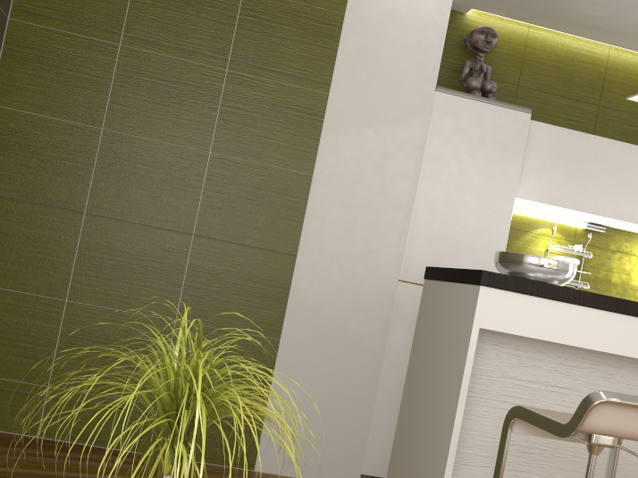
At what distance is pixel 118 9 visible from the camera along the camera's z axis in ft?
12.6

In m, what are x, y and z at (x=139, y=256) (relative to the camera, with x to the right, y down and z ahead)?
(-0.86, 0.09, 3.82)

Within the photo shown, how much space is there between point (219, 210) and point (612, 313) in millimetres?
1928

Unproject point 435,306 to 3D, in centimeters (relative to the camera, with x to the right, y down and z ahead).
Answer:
(46, 26, 312)

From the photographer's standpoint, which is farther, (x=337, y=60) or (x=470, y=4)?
(x=470, y=4)

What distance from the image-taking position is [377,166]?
4.02 metres

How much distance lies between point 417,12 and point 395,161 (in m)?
0.78

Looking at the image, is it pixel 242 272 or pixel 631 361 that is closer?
pixel 631 361

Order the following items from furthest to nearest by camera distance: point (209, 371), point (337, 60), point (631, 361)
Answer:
point (337, 60), point (631, 361), point (209, 371)

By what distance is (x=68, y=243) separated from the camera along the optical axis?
3773mm

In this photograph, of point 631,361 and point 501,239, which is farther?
point 501,239

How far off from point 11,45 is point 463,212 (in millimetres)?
2354

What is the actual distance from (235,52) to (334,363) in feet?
5.32

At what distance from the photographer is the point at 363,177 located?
4009mm

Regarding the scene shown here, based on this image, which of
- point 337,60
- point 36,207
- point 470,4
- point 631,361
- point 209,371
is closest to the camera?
point 209,371

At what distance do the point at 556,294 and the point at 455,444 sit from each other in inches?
24.4

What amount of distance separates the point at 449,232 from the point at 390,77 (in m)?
0.85

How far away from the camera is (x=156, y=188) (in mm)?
3843

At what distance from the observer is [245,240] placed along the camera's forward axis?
3907 millimetres

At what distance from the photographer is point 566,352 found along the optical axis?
2.95 meters

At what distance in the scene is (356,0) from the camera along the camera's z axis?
4018 millimetres

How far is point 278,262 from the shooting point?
12.9ft

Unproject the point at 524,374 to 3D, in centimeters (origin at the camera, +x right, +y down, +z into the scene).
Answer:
(76, 50, 293)
